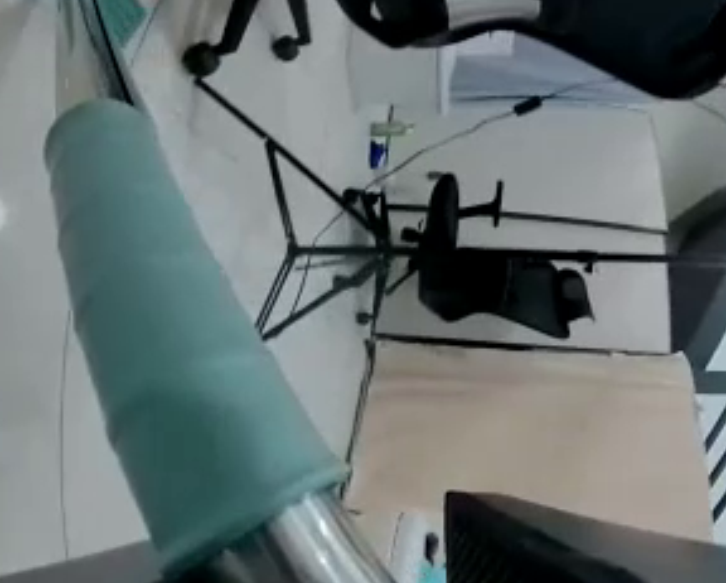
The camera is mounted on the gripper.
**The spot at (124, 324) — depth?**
7.5 cm

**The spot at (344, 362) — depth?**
161.4 cm

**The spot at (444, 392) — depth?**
181.6 cm

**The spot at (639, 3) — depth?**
44.5 cm

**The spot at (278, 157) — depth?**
101.0 cm

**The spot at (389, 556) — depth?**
73.4 cm

